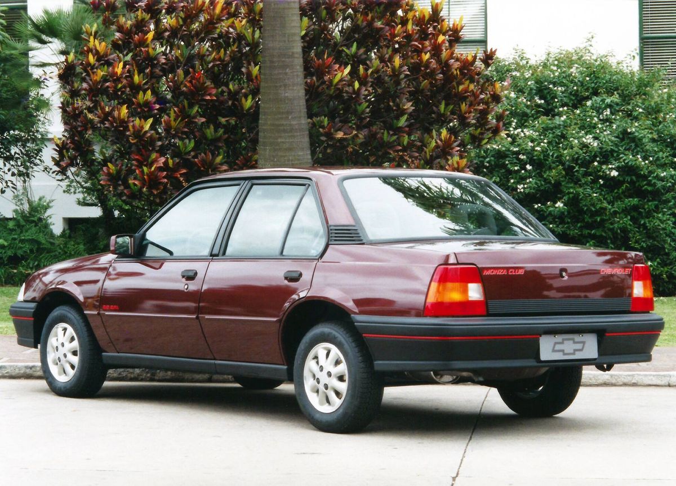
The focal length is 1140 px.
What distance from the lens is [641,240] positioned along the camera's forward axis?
17.7 m

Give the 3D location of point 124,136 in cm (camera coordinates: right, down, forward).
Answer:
(-220, -110, 1172)

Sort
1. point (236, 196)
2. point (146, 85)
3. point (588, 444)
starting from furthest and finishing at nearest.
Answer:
1. point (146, 85)
2. point (236, 196)
3. point (588, 444)

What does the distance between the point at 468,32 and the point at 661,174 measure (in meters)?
6.12

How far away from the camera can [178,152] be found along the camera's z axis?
1181 centimetres

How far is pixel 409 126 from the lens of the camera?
12.7 m

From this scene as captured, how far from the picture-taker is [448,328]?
6.17 meters

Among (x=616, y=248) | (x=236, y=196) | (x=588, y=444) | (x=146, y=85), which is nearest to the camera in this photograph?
(x=588, y=444)

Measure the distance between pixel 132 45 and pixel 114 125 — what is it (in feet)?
3.26

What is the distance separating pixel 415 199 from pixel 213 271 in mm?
1452

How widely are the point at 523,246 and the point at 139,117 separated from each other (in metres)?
6.17

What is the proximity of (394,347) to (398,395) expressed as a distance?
9.17ft

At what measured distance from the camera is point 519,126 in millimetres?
18359

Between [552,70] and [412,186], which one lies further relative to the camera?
[552,70]

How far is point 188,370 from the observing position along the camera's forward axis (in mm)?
7844

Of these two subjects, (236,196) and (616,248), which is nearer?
(236,196)

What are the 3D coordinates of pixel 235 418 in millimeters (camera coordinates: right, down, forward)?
(-691, 1187, 7672)

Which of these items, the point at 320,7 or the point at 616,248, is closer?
the point at 320,7

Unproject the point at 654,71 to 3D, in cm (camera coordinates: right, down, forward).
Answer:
(528, -286, 1894)

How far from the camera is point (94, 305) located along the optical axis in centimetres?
843

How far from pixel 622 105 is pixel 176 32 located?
29.1 feet

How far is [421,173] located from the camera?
7.61 metres

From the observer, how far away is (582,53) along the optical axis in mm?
19438
